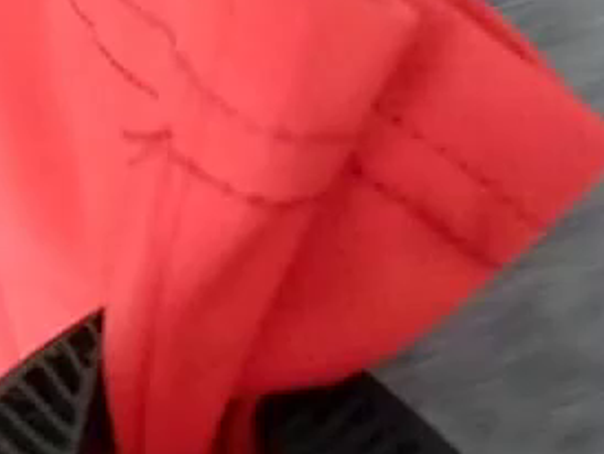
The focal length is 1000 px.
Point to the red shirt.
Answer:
[214, 150]

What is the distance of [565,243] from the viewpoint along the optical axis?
0.685ft

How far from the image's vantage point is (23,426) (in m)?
0.10

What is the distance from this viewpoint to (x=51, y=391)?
11.0 centimetres

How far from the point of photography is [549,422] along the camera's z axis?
0.712ft

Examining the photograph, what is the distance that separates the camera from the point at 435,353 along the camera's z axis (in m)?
0.22

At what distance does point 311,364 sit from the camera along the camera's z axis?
12.0 cm

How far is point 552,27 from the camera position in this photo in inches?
7.92
